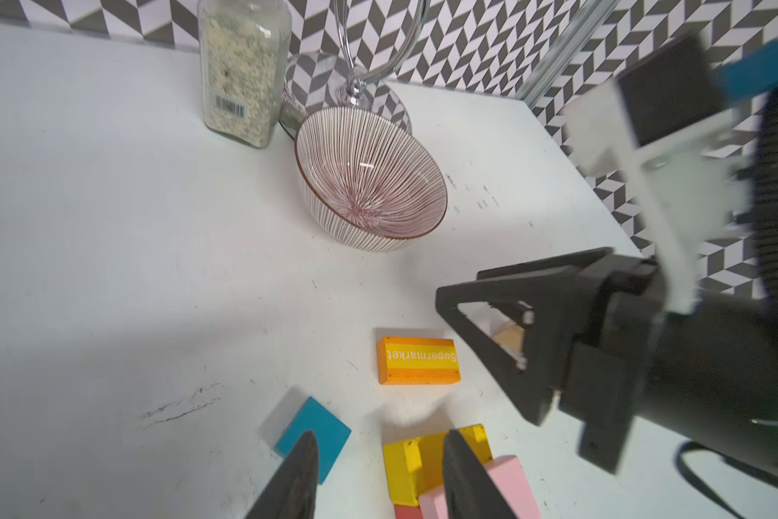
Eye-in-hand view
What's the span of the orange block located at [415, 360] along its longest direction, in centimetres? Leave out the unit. 5.8
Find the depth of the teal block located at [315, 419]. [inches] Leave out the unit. 6.5
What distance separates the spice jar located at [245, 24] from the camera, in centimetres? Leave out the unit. 18.7
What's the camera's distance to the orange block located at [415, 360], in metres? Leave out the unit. 0.205
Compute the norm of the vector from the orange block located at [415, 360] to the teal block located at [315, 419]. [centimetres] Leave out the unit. 7.4
